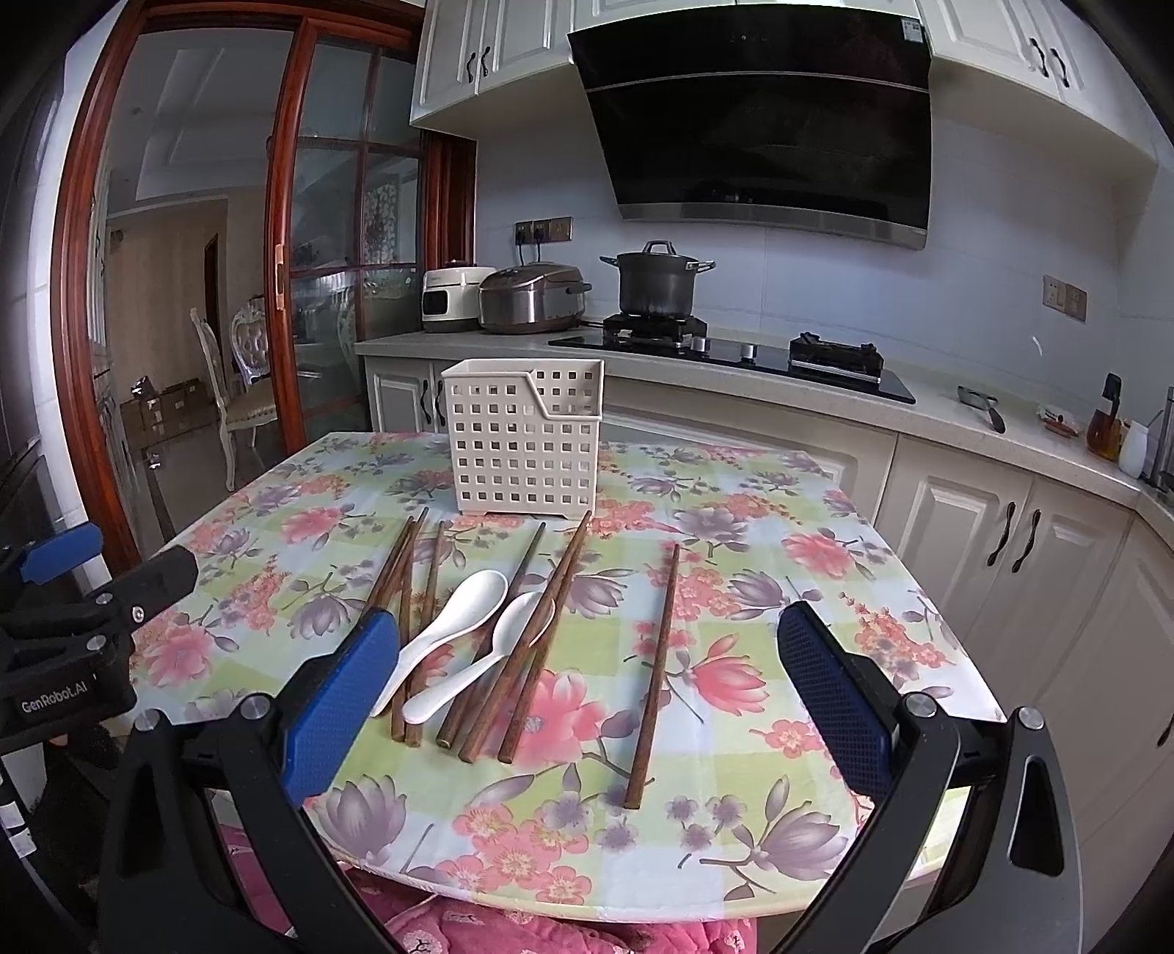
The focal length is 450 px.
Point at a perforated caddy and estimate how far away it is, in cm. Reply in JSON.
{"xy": [525, 448], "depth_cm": 42.3}
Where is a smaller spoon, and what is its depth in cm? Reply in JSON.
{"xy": [500, 646], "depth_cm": 27.9}
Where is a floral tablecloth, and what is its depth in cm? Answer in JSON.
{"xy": [734, 514], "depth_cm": 47.6}
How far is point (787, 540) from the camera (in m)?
0.43
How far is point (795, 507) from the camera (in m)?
0.49
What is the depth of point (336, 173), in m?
1.15
